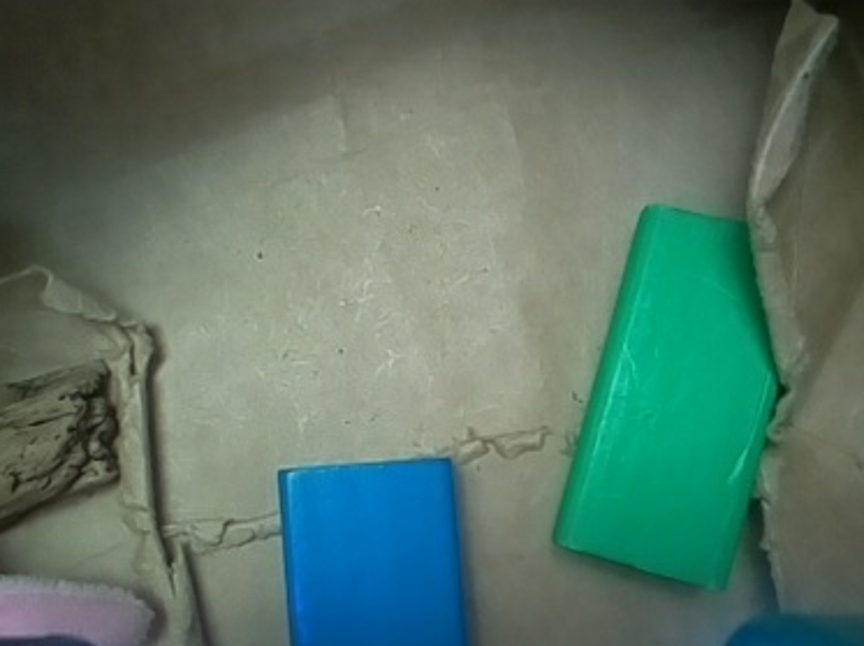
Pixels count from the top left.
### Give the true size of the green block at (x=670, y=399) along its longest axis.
60 millimeters.

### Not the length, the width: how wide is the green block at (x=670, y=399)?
28 millimeters.

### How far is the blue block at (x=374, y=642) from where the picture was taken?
126 millimeters.

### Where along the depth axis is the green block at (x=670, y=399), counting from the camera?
126 millimeters.

